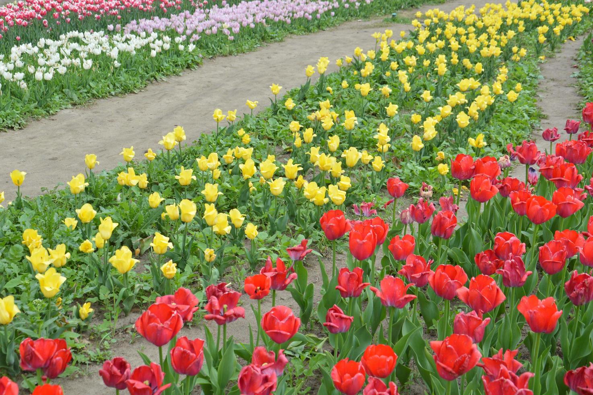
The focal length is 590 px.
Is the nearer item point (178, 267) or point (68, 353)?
point (68, 353)

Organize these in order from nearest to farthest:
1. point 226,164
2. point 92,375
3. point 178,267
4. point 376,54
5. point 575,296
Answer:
point 575,296
point 92,375
point 178,267
point 226,164
point 376,54

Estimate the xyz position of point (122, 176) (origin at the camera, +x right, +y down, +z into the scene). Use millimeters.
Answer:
(-1144, -136, 3867)

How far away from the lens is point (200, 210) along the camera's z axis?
14.3 feet

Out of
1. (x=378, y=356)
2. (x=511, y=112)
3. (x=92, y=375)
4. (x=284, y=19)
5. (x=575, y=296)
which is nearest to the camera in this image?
(x=378, y=356)

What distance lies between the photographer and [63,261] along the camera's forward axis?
2.87m

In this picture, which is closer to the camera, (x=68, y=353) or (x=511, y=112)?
(x=68, y=353)

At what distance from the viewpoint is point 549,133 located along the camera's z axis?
13.8ft

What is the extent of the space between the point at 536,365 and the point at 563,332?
0.42m

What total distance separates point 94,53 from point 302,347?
6.82 meters

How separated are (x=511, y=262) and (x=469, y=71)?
7593mm

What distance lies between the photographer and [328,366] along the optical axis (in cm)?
250

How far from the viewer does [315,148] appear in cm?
419

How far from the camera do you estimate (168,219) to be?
4102 mm

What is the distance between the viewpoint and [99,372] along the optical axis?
5.47 ft

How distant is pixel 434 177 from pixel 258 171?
1598mm

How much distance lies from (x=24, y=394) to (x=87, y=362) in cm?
30

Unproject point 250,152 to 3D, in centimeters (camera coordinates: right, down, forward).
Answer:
(-34, -33, 431)

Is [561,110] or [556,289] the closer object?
[556,289]

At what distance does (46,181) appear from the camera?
5.13 meters

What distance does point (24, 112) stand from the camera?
271 inches

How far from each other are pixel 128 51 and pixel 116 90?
1.03 metres

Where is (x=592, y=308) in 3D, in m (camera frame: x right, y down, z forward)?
(1.27, 0.48, 2.53)
